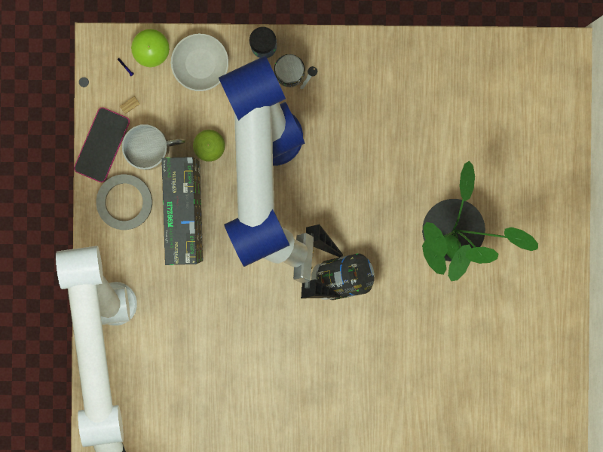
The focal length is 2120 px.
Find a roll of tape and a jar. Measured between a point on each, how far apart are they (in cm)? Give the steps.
Roll of tape: pixel (104, 209), depth ≈ 424.8 cm
Jar: pixel (289, 70), depth ≈ 416.9 cm
Offset in the image plane ≈ 46.2 cm
Depth offset = 424.8 - 416.9 = 7.9 cm
Distance = √(offset in the image plane² + depth offset²) = √(46.2² + 7.9²) = 46.9 cm
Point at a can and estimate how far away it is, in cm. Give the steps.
Pixel: (263, 42)
Opposite edges: (249, 42), (276, 42)
Size in pixels = 276 - 249 = 27 px
Physical size ≈ 5.2 cm
Distance = focal length · physical size / size in pixels = 2120 · 5.2 / 27 = 408.3 cm
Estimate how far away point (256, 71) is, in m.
3.874
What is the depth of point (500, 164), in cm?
427.1
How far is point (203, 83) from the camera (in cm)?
425.6
